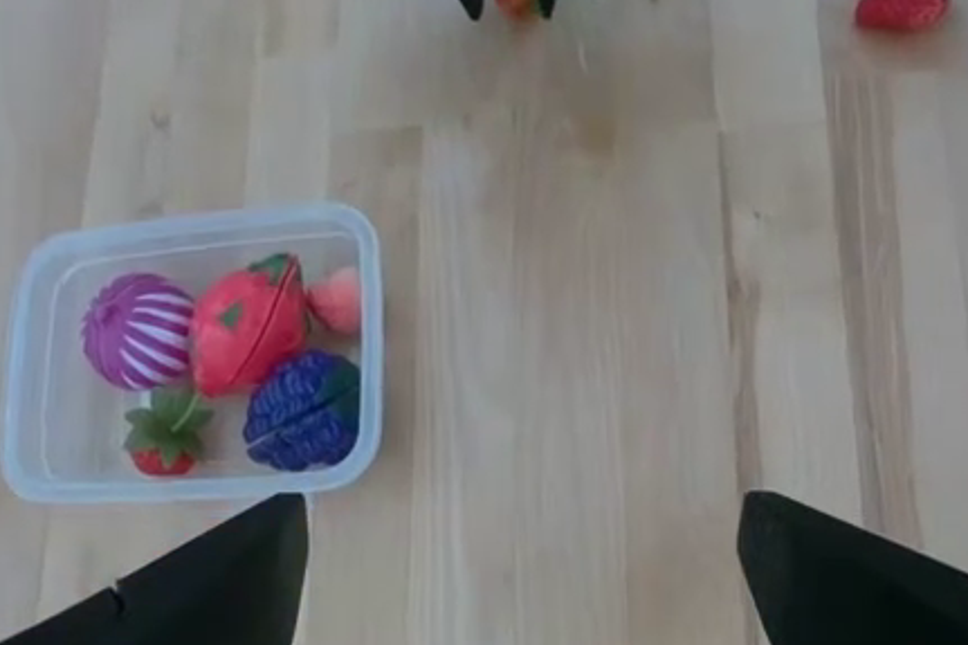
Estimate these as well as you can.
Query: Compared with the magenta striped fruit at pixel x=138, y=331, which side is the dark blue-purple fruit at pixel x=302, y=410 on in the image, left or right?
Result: Right
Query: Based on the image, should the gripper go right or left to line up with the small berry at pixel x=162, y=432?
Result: Left
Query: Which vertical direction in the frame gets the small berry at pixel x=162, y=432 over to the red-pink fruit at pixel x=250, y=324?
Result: Up
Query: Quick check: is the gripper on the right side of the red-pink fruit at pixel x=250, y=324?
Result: Yes
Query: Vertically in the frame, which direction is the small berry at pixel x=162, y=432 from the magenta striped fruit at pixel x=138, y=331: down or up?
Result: Down
